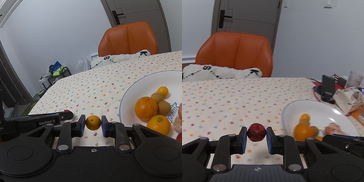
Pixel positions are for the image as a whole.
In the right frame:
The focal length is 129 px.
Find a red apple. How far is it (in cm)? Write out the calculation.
Pixel: (256, 131)
Edges: (256, 122), (256, 142)
Span in the image = 142 - 122 = 20 px
Actual span: about 2.2 cm
Distance = focal length * actual span / span in the image = 129 * 2.2 / 20 = 14.2 cm
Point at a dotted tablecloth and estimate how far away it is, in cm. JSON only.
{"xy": [189, 104], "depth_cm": 30.8}
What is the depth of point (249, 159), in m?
0.207
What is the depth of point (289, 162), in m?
0.065
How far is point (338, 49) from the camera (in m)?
0.840
